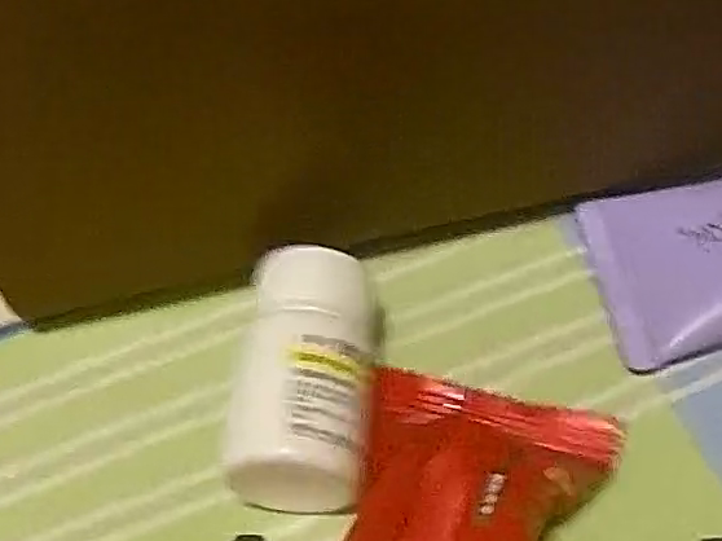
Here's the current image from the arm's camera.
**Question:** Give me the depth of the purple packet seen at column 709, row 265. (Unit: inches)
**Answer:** The depth is 8.3 in.

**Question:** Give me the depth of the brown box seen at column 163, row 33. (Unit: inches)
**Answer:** The depth is 5.6 in.

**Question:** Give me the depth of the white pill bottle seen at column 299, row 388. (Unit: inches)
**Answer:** The depth is 6.8 in.

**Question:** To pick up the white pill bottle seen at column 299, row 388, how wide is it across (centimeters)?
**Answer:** Something like 2.5 cm.

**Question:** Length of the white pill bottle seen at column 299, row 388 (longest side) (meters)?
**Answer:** Looks like 0.052 m.

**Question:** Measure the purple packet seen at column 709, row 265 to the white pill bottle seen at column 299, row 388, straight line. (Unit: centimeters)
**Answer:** Close to 9.6 cm.

